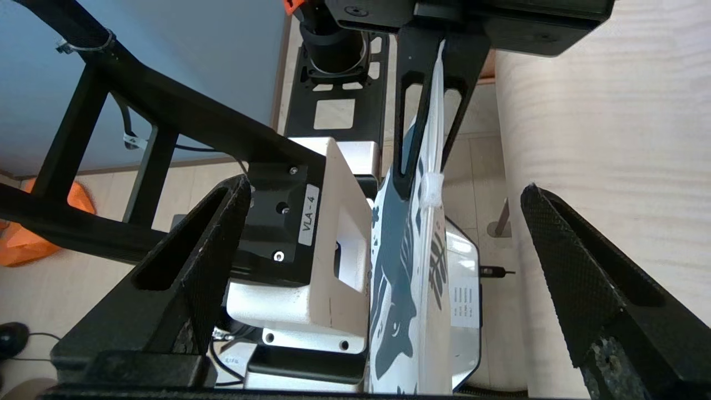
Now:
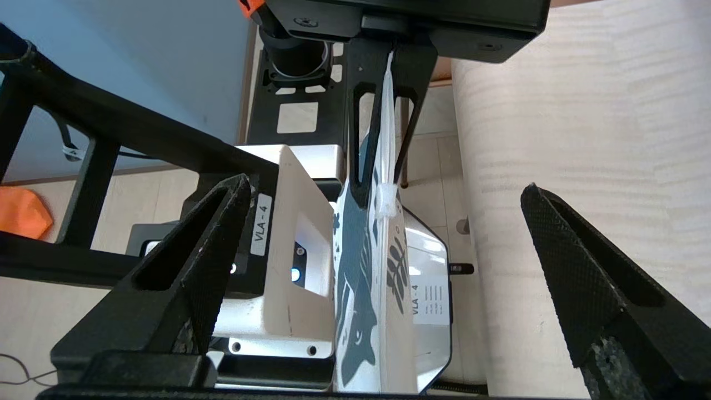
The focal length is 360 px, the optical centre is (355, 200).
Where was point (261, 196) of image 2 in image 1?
[309, 187]
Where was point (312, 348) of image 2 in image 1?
[344, 342]
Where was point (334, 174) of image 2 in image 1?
[370, 171]
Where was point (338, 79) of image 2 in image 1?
[375, 76]
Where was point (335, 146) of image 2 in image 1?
[372, 143]
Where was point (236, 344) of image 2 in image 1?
[270, 335]
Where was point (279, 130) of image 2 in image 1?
[315, 126]
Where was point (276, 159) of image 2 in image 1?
[324, 151]
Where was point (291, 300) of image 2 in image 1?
[332, 291]
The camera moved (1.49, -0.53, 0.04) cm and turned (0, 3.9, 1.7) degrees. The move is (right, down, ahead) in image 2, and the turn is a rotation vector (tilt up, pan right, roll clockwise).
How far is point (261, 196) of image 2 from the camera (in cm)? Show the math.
In image 1: (309, 187)
Lens distortion: small
Corrected for the turn = (309, 187) rotated by (0, -3.9, -1.7) degrees = (283, 189)
Shift in x = 283 − 261 = 22 px
Pixels from centre = 283 − 355 = -72 px
Depth = (focal length × move right − pixels from centre × move ahead) ÷ shift = (360 × 1.49 − (-72) × 0.04) ÷ 22 = (536.4 − (-2.88)) ÷ 22 = 539.28 ÷ 22 = 24.5 cm
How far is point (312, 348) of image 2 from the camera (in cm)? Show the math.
In image 1: (344, 342)
Lens distortion: small
Corrected for the turn = (344, 342) rotated by (0, -3.9, -1.7) degrees = (324, 343)
Shift in x = 324 − 312 = 12 px
Pixels from centre = 324 − 355 = -31 px
Depth = (focal length × move right − pixels from centre × move ahead) ÷ shift = (360 × 1.49 − (-31) × 0.04) ÷ 12 = (536.4 − (-1.24)) ÷ 12 = 537.64 ÷ 12 = 44.8 cm
